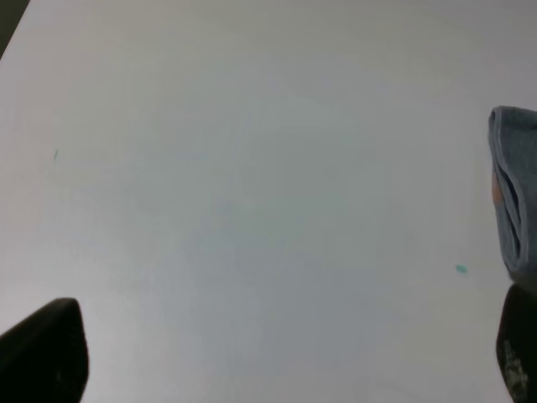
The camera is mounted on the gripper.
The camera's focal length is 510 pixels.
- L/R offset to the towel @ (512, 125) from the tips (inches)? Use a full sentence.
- The lateral shift required before the jaws line up with the towel @ (512, 125) is 8.1 inches to the right.
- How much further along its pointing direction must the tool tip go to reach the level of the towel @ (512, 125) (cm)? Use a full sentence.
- Depth-wise, along the approach, the towel @ (512, 125) lies in front of the fingers by 33.0 centimeters.
